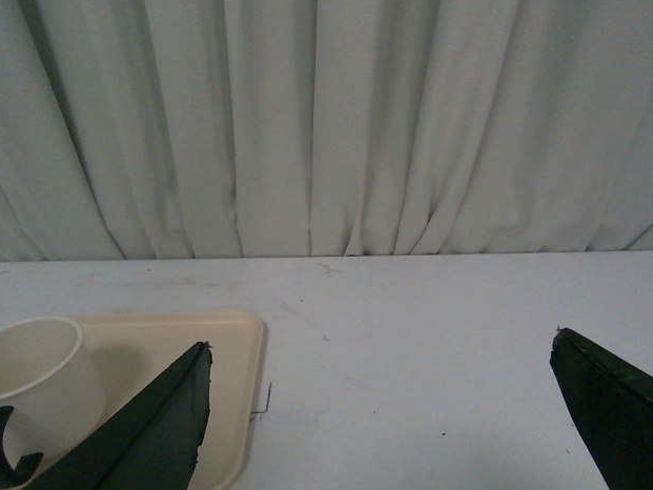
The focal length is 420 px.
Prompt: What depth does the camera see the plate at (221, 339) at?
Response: approx. 0.478 m

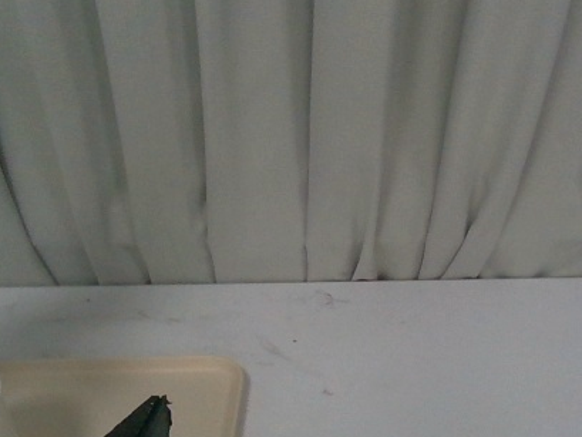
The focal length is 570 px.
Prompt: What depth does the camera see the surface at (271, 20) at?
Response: approx. 0.481 m

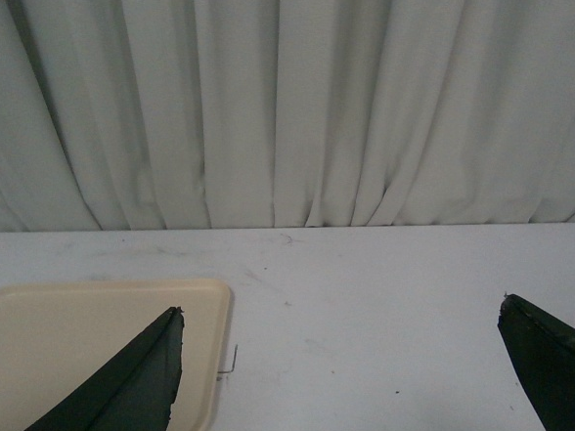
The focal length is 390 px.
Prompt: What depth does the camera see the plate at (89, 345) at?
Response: approx. 0.425 m

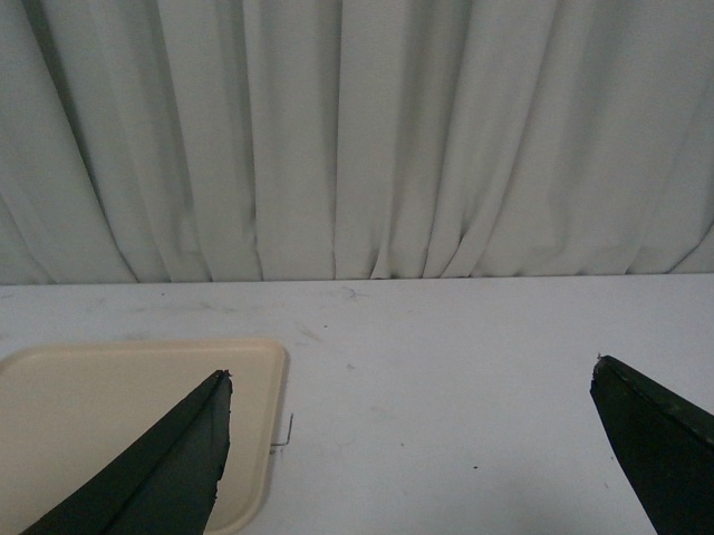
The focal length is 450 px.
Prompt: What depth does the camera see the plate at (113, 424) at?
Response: approx. 0.414 m

